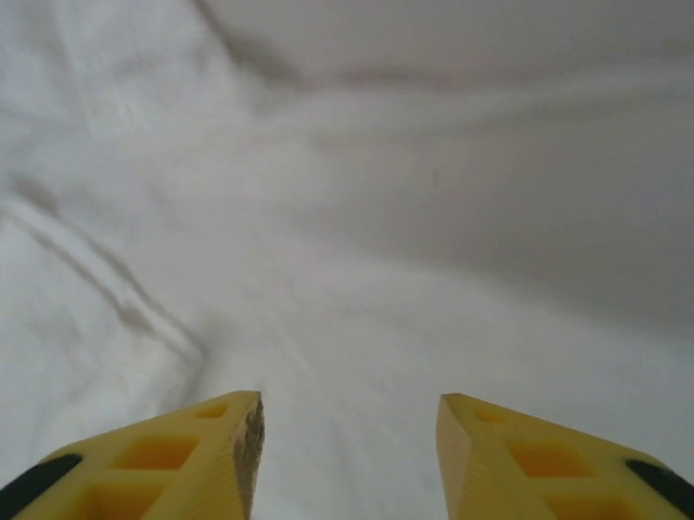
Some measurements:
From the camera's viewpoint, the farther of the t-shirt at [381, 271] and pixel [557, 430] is the t-shirt at [381, 271].
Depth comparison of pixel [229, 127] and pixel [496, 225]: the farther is pixel [229, 127].
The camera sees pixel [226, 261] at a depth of 18cm.
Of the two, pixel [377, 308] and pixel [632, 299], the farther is pixel [377, 308].
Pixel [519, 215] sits 14cm from the camera.
